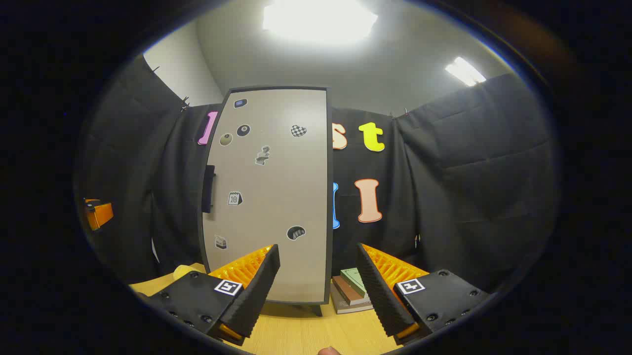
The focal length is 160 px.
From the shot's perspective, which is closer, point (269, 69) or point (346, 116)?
point (346, 116)

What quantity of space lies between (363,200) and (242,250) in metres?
0.82

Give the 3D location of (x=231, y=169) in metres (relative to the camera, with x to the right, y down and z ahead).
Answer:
(-0.245, -0.039, 0.405)

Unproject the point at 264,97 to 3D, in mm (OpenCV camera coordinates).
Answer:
(-182, -335, 460)

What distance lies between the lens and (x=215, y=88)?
5.316 feet

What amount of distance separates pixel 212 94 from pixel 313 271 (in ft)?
9.38

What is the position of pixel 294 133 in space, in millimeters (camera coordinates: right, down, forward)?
(-66, -156, 436)

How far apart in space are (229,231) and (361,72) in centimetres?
241.2

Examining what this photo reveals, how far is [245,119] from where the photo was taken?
438 mm

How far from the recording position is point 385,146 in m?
1.09

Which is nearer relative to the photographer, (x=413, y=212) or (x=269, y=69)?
(x=413, y=212)

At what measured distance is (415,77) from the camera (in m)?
1.46

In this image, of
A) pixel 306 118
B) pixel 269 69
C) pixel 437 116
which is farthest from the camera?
pixel 269 69

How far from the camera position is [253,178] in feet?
1.33

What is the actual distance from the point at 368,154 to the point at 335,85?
1635 millimetres

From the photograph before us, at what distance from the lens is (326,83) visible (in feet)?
6.22

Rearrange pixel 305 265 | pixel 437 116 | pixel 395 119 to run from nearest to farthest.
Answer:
pixel 305 265 < pixel 437 116 < pixel 395 119

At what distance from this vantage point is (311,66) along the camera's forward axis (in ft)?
5.14

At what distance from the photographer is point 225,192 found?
39.2 centimetres

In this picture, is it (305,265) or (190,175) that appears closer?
(305,265)

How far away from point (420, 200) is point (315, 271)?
0.70 meters

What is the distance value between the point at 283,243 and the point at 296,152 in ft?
0.92

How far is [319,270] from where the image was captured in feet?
1.20
